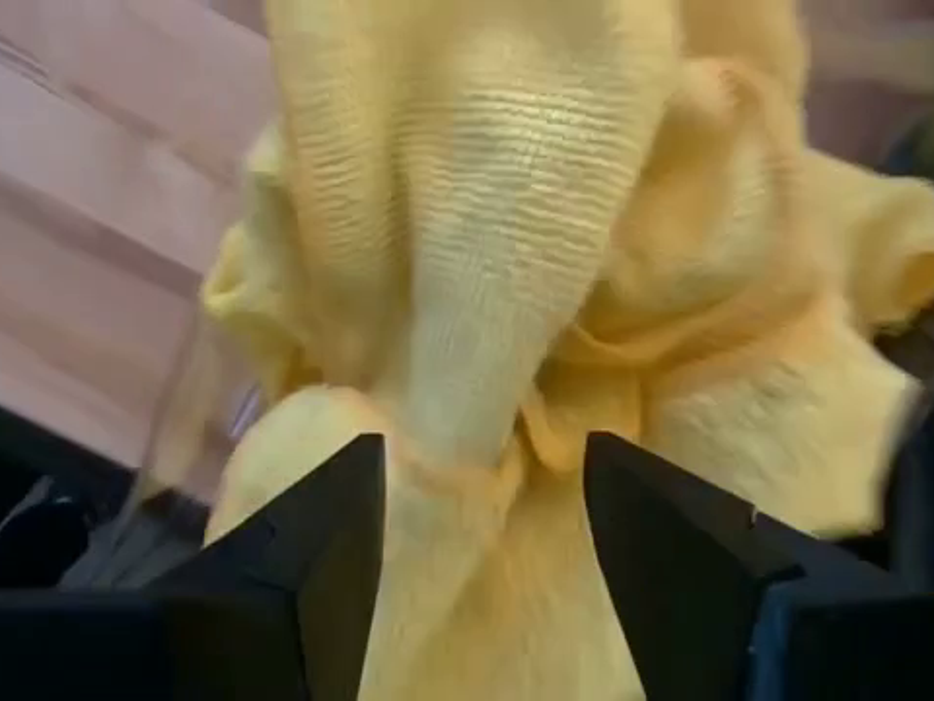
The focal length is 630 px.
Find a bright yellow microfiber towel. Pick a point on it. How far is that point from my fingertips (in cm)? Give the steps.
Where the fingertips would meet: pixel (496, 459), depth ≈ 10.9 cm
Bright yellow microfiber towel: pixel (553, 252), depth ≈ 11.2 cm
Forward = object depth - fingertip depth = 11.2 - 10.9 = 0.3 cm
Right of the fingertips ≈ 1.0 cm
Down from the fingertips ≈ -3.6 cm
Straight-line distance = √(forward² + right² + down²) = √(0.3² + 1.0² + (-3.6)²) = 3.7 cm
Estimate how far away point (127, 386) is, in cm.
26.4
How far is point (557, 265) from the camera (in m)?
0.11
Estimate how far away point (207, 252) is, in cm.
24.3
